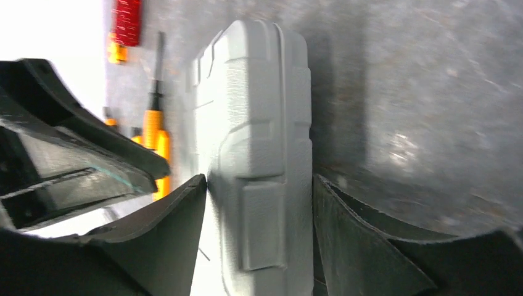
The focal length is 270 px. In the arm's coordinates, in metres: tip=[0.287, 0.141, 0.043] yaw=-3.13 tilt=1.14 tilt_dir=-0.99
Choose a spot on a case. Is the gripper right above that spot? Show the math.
Case: pixel (262, 123)
Spot straight below the gripper: (258, 179)
Gap right in the picture ≈ 0.021 m
Gap up in the picture ≈ 0.029 m
Picture right, in the arm's axes = (cos(yaw), sin(yaw)) = (cos(-3.13), sin(-3.13)) = (-1.000, -0.012)
Picture up, in the arm's axes = (-sin(yaw), cos(yaw)) = (0.012, -1.000)
Move = gap right × picture right + gap up × picture up = 0.021 × (-1.000, -0.012) + 0.029 × (0.012, -1.000) = (-0.021, -0.029) m
Goal = tip + move = (0.287, 0.141) + (-0.021, -0.029) = (0.266, 0.112) m
Distance to move = √((-0.021)² + (-0.029)²) = 0.036 m
Lined up (within 0.02 m)? 0.036 ≥ 0.02, so no
